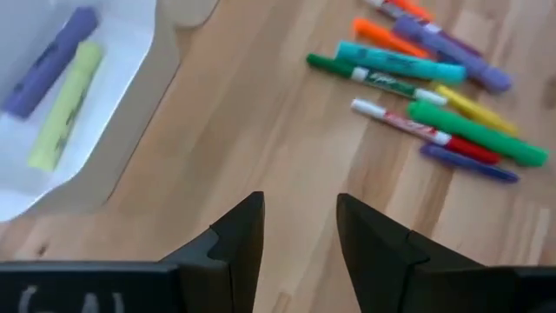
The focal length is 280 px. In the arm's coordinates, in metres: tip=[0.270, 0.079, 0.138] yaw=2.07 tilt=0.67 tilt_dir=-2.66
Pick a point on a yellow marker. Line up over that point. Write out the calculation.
Yellow marker: pixel (67, 106)
Where the gripper would land: (290, 232)
Error right in the image ≈ -0.199 m
Error up in the image ≈ 0.106 m
Image right, in the arm's axes = (cos(yaw), sin(yaw)) = (cos(2.07), sin(2.07)) = (-0.479, 0.878)
Image up, in the arm's axes = (-sin(yaw), cos(yaw)) = (-0.878, -0.479)
Move = error right * image right + error up * image up = -0.199 * (-0.479, 0.878) + 0.106 * (-0.878, -0.479) = (0.002, -0.225) m
Target = tip + move = (0.270, 0.079) + (0.002, -0.225) = (0.272, -0.146) m
Length of the move = sqrt(0.002^2 + (-0.225)^2) = 0.225 m
Lined up already (within 0.02 m)? 0.225 >= 0.02, so no
